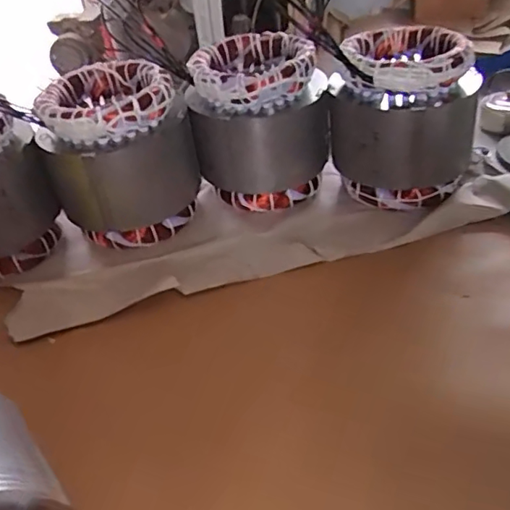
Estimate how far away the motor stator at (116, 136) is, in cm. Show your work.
Opposite edges: (118, 59), (118, 234)
True size ≈ 18.8 cm
Apparent size = 234 − 59 = 175 px
Focal length ≈ 550 px
Depth = focal length × true size / apparent size = 550 × 18.8 / 175 = 59.1 cm
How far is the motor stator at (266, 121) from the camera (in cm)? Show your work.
Opposite edges: (257, 33), (257, 212)
True size ≈ 20.2 cm
Apparent size = 212 − 33 = 179 px
Depth = focal length × true size / apparent size = 550 × 20.2 / 179 = 62.1 cm
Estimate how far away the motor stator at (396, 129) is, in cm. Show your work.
Opposite edges: (405, 26), (405, 210)
True size ≈ 19.7 cm
Apparent size = 210 − 26 = 184 px
Depth = focal length × true size / apparent size = 550 × 19.7 / 184 = 58.9 cm
